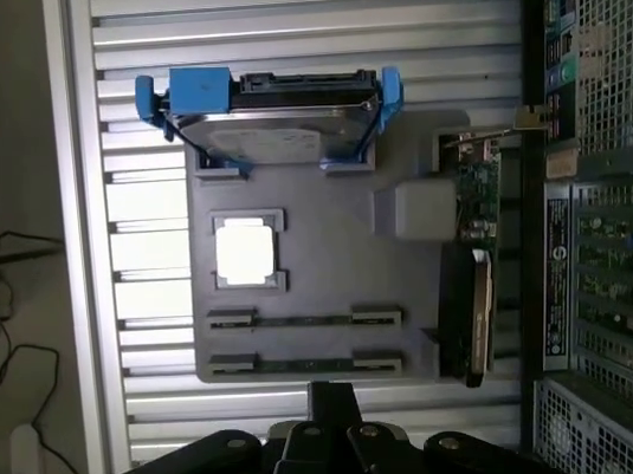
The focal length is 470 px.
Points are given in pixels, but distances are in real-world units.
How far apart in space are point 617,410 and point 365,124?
0.760ft

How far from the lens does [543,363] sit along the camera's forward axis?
0.358 metres

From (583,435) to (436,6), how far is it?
0.323m

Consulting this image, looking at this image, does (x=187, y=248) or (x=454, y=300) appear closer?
(x=454, y=300)

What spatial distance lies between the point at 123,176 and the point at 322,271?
17.5 cm

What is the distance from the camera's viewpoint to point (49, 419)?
4.018 feet

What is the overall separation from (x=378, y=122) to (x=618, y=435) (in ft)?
0.746

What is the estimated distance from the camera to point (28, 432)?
3.980ft

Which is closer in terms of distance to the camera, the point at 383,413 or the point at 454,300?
the point at 454,300

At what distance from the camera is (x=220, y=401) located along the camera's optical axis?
37.4 cm

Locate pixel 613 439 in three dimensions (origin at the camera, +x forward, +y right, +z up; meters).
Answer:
(0.275, 0.175, -0.119)

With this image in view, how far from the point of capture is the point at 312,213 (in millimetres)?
360

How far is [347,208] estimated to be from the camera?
14.18 inches

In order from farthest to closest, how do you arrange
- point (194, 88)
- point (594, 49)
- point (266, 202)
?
1. point (266, 202)
2. point (594, 49)
3. point (194, 88)

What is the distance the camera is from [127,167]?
0.365 m

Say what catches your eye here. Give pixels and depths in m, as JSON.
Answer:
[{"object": "hard drive", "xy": [272, 131], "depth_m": 0.243}, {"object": "ram", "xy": [304, 361], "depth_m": 0.363}, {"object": "square processor chip", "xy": [244, 253], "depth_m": 0.347}, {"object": "grey tray", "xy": [333, 240], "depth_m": 0.361}, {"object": "slatted counter", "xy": [143, 263], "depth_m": 0.367}]

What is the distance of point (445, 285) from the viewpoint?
1.086ft

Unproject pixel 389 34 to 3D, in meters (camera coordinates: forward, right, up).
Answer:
(0.365, 0.056, 0.155)
